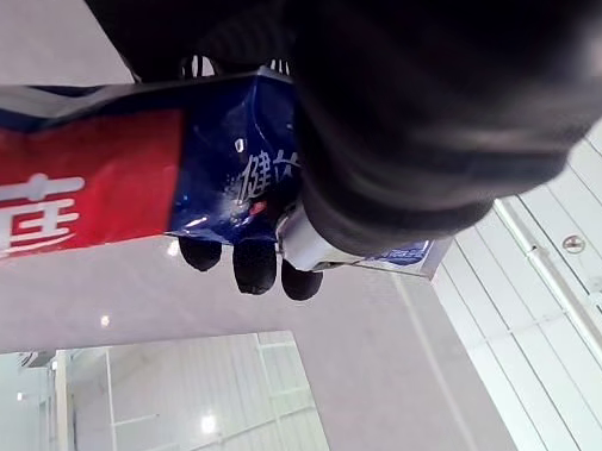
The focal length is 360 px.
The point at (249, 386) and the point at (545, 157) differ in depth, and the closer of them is the point at (545, 157).
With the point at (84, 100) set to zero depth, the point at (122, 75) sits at 607 mm.
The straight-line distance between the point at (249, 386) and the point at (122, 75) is 624 mm.
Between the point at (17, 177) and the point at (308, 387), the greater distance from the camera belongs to the point at (308, 387).
